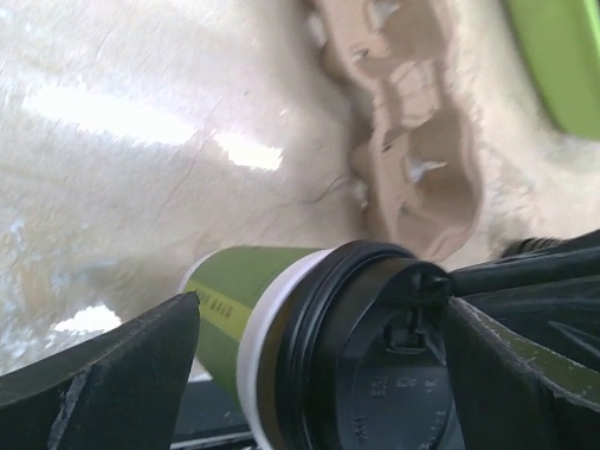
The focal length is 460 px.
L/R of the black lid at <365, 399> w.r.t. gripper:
right
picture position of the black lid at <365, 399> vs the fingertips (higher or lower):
lower
